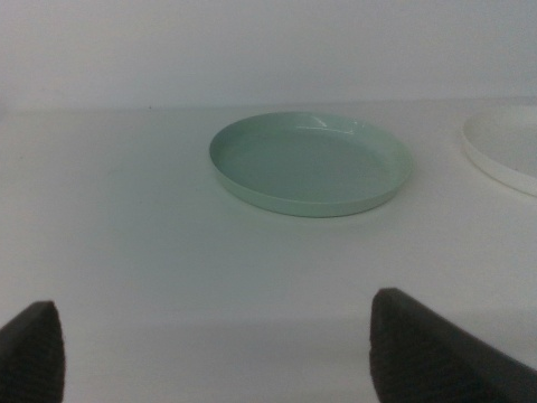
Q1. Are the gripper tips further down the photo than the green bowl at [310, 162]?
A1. yes

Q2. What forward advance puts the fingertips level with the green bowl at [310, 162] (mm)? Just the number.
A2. 382

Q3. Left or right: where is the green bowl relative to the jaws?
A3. right

